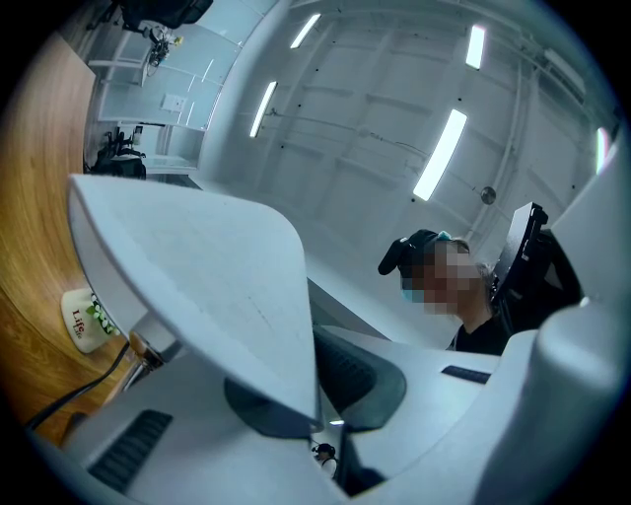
How far off is pixel (187, 178) from whoever took this picture, in m? No need to be exact.
Answer: About 2.6m from the camera.
For this image, determine the depth of pixel (233, 152). Answer in m. No need to be exact.
Answer: Its depth is about 2.9m.
i need the depth for pixel (372, 217)
Answer in m. No need to be exact.
Answer: Looks like 2.3m.
which is nearer, pixel (343, 174) or pixel (367, 299)
Answer: Going with pixel (367, 299).
Compute the depth of pixel (345, 195) in camera coordinates. Answer in m. No need to be exact.
Answer: 2.4m from the camera.
Say the depth of pixel (367, 150). Answer in m. No need to be exact.
Answer: It's 2.1m away.
Pixel (367, 150) to pixel (367, 299), how far, in m? No need to be exact.
Answer: Around 2.3m, point to point.
